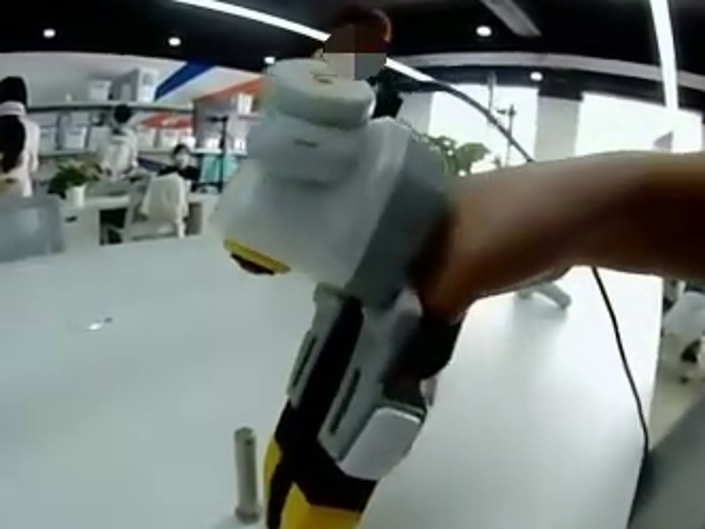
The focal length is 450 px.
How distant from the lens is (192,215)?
3281 millimetres

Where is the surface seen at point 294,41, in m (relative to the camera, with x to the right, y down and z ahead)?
(-0.761, -2.918, 5.305)

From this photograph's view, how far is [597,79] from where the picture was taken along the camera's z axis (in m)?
4.797

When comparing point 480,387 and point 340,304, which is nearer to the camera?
point 340,304

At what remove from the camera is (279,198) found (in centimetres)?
14.5

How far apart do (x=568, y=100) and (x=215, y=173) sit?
4364 millimetres

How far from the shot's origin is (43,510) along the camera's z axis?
0.194 metres

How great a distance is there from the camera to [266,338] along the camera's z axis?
513mm

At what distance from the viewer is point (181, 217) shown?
2.983 metres

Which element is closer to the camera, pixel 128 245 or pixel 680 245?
pixel 680 245

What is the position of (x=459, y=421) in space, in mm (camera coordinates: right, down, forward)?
(91, 132, 357)

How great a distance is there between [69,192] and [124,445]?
3629mm

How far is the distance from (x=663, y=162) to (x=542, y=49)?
19.162 feet

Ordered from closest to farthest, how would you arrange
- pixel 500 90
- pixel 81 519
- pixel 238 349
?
pixel 81 519
pixel 238 349
pixel 500 90

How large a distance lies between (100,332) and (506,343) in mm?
524

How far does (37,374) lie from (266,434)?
258mm

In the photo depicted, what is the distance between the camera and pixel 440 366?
16.1cm

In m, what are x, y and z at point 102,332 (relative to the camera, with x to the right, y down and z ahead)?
(-0.306, 0.071, 0.487)

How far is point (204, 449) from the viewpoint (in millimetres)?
288

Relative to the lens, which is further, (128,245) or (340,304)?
(128,245)

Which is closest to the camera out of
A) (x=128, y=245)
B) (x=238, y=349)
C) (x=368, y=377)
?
(x=368, y=377)

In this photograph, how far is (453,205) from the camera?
17.3cm

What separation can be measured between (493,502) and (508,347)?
0.329 m
